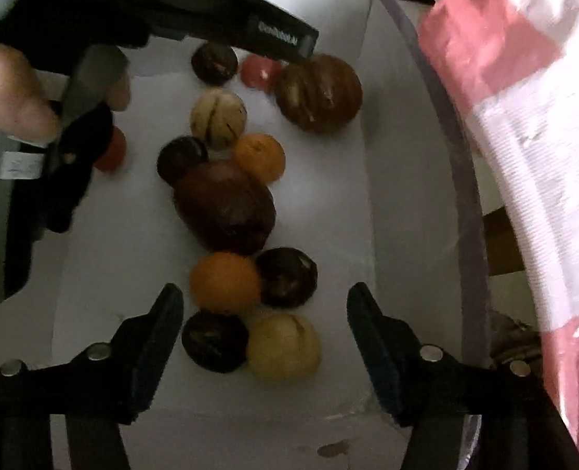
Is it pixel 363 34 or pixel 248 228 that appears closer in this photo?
pixel 248 228

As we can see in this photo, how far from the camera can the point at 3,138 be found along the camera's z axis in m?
0.073

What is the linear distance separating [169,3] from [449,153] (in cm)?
13.5

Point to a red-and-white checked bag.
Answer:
(575, 156)

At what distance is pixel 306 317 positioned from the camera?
210 mm

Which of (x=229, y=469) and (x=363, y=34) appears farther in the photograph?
(x=363, y=34)

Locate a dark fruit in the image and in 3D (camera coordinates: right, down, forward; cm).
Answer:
(288, 276), at (-0.1, 2.6, 19.9)

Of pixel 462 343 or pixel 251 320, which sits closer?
pixel 462 343

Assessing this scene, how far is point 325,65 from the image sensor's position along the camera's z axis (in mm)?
211

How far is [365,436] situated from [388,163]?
177mm

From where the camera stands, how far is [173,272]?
21.5cm

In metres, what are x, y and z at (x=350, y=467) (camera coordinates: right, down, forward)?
(0.035, 0.123, 0.135)

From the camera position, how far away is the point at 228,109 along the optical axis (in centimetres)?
22.4

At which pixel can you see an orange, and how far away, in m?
[225,282], 0.181 m

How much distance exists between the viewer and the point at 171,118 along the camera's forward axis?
0.253 meters

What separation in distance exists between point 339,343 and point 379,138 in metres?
0.146

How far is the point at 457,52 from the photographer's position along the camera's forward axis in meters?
0.068

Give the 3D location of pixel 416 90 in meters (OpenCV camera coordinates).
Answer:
(0.076, -0.082, 0.163)

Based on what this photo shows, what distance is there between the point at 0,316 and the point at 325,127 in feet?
0.937

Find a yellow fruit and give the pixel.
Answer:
(283, 345)

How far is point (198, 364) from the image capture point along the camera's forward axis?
0.609 ft
